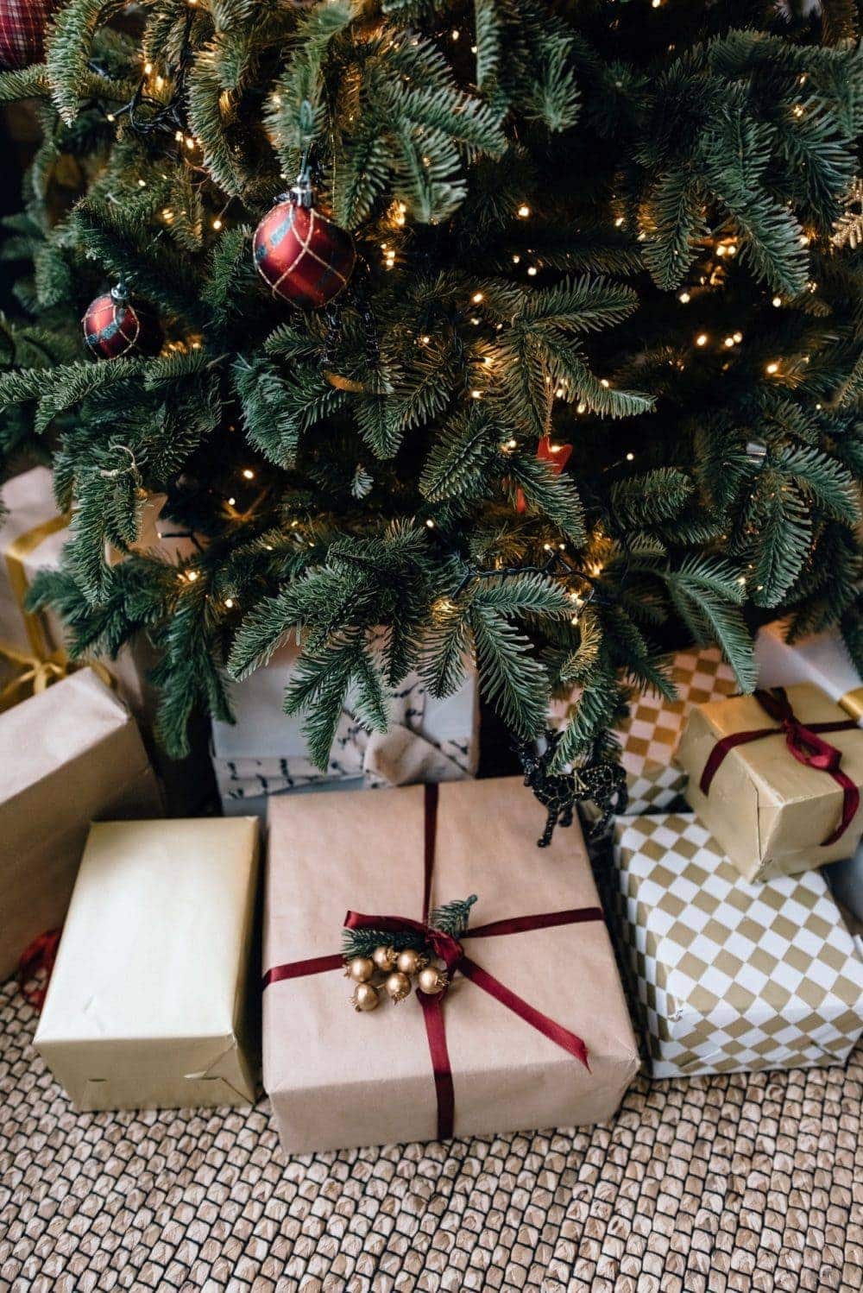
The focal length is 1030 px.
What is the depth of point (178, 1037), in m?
0.901
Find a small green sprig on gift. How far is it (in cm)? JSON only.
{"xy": [410, 937], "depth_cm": 92.7}
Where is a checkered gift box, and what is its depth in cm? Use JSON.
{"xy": [663, 727], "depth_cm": 112.8}
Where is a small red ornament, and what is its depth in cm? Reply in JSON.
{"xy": [303, 249], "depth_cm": 69.0}
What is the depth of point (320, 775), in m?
1.141
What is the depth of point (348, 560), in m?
0.837
